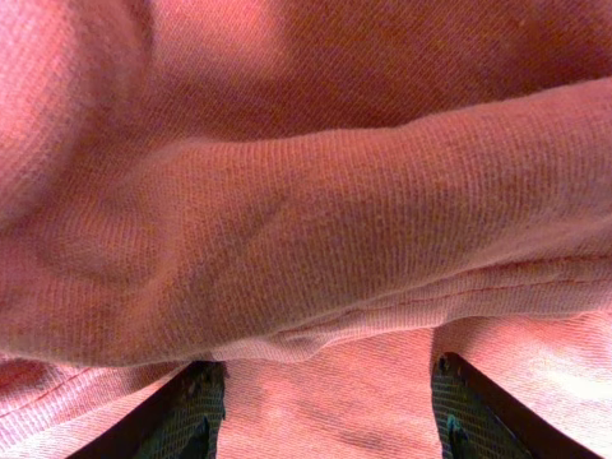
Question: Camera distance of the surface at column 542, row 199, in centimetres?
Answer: Around 6.2 cm

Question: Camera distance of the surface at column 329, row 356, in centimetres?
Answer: Around 10.1 cm

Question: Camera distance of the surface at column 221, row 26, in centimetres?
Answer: Around 7.3 cm

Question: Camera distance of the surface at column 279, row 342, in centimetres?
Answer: Around 8.6 cm

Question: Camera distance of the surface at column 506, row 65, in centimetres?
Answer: Around 7.4 cm

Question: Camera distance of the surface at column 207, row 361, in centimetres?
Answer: Around 8.8 cm

